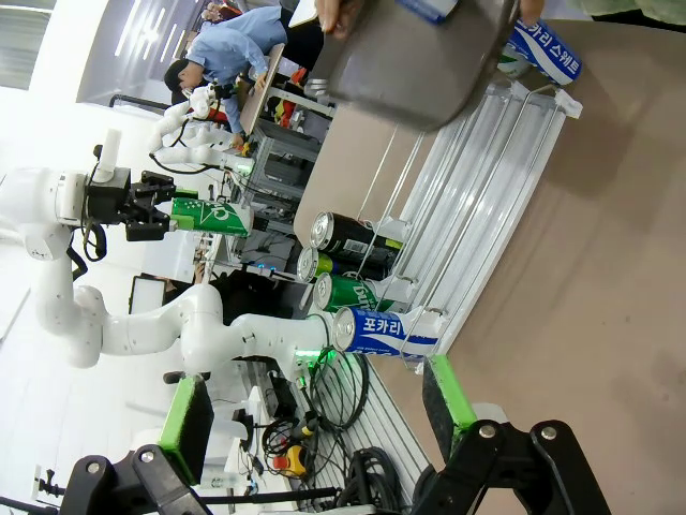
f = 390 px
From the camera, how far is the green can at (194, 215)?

56.8 cm

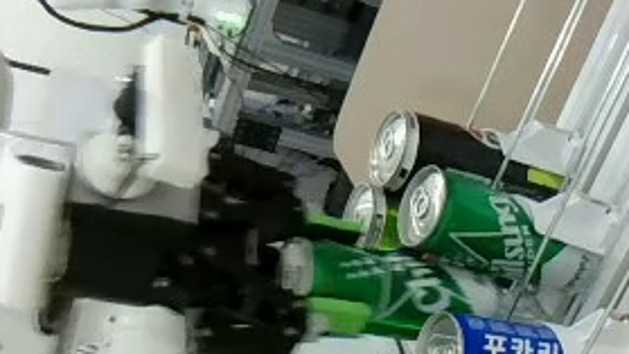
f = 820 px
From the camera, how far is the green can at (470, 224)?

48.5 cm

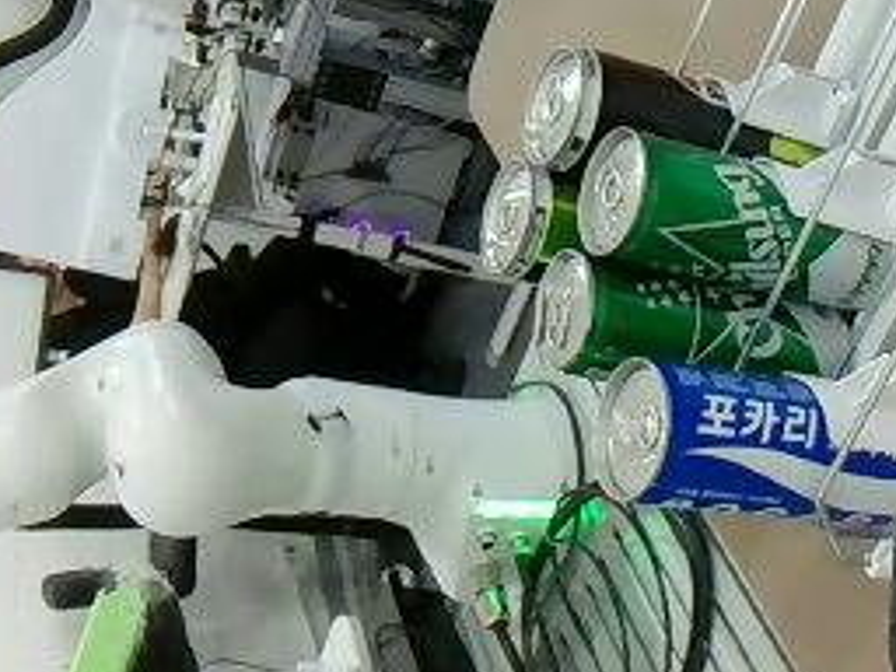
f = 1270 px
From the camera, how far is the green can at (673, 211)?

48.5 cm

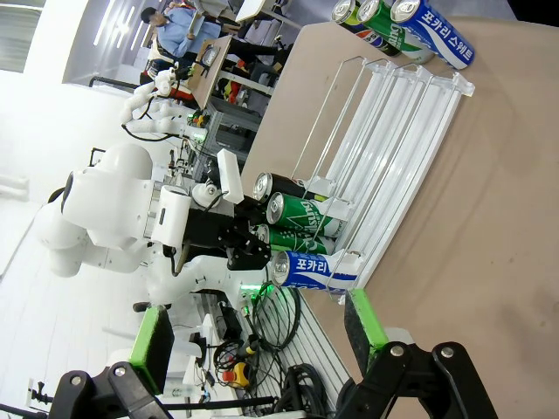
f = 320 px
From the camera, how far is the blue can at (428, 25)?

31.8 cm

